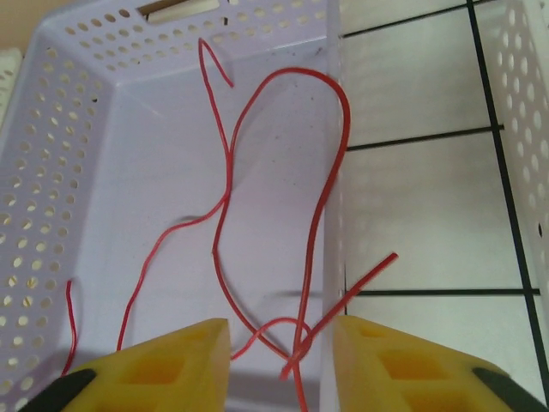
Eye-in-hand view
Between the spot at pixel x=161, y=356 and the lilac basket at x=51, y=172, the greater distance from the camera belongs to the lilac basket at x=51, y=172.
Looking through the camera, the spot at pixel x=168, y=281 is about 25.8 centimeters away.
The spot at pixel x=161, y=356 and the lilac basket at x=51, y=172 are 25.7 centimeters apart.
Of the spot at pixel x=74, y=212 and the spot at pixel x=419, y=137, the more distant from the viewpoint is the spot at pixel x=74, y=212.
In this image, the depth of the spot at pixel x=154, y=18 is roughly 26.7 centimeters.
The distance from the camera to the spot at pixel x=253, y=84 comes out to 28.2 centimeters.
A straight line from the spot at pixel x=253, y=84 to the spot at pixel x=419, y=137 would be 13.9 centimeters long.
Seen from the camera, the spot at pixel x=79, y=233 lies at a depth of 28.6 centimeters.
